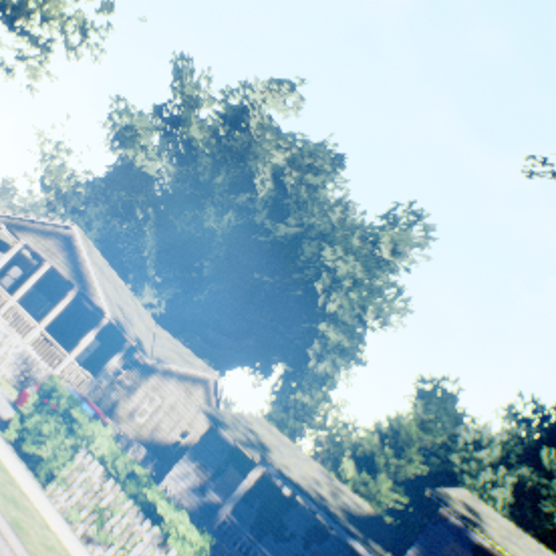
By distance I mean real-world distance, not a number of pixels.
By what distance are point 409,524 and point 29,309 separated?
34680 mm

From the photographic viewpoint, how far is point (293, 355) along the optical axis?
69455 millimetres

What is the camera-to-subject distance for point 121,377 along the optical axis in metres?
31.7

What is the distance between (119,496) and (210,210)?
5145 cm

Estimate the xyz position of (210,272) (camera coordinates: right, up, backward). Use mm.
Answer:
(-7273, 681, -65078)

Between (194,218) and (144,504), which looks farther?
(194,218)

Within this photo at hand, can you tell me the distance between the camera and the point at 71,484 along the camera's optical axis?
46.3 feet

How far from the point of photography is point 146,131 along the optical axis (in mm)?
67421

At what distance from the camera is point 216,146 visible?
69073 millimetres

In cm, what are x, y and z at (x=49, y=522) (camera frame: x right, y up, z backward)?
(-424, -445, -1153)

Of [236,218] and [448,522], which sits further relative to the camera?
[236,218]

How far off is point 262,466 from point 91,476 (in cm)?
1317

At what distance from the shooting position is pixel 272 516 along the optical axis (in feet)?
96.9

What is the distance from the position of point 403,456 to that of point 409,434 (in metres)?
1.74

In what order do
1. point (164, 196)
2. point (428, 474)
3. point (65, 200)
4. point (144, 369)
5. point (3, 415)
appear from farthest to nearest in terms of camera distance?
point (164, 196), point (65, 200), point (428, 474), point (144, 369), point (3, 415)

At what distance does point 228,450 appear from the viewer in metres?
31.4

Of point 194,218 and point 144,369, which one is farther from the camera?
point 194,218

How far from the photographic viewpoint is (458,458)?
46947mm

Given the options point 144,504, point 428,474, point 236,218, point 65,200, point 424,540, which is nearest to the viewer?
point 144,504

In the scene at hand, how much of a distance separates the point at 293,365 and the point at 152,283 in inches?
669

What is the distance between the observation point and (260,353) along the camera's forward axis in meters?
79.9

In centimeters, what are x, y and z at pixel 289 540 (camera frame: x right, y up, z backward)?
(15, -1113, -2893)

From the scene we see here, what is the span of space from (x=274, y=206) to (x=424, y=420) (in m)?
25.1
